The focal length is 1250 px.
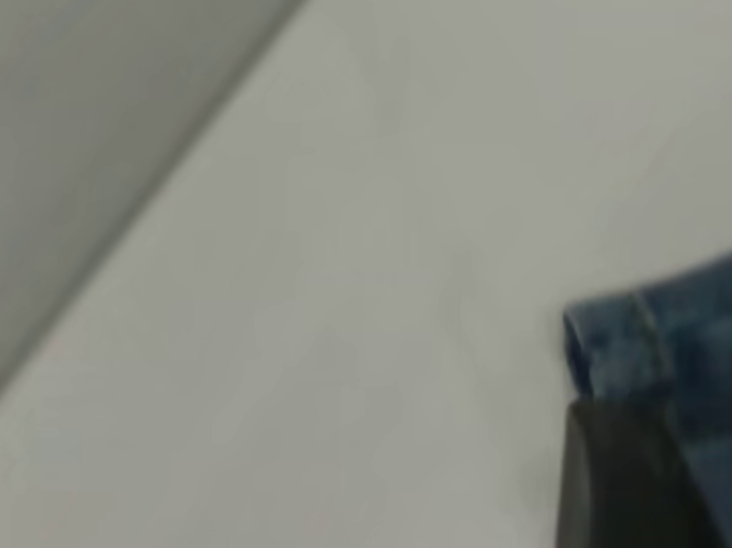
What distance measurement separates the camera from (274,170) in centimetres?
36.6

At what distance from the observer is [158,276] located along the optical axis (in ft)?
1.191

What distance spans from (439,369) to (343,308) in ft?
0.107

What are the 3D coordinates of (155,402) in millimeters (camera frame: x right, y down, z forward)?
(-59, 36, 349)

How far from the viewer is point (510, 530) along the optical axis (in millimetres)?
314

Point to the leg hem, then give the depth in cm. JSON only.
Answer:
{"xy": [649, 322], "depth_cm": 31.9}

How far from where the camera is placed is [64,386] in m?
0.358

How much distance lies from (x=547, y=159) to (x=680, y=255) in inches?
1.77

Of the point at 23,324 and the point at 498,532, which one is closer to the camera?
the point at 498,532

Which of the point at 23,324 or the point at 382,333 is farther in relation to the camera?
the point at 23,324

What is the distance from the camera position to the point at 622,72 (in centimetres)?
34.9

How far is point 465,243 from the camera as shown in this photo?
343 mm

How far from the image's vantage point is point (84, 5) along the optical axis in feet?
1.334

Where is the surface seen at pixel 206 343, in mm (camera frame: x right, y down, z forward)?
(-45, 20, 352)

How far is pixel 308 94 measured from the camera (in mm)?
373

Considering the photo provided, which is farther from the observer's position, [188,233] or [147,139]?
[147,139]

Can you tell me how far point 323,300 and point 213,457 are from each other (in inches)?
2.05

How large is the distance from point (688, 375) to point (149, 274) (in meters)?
0.153
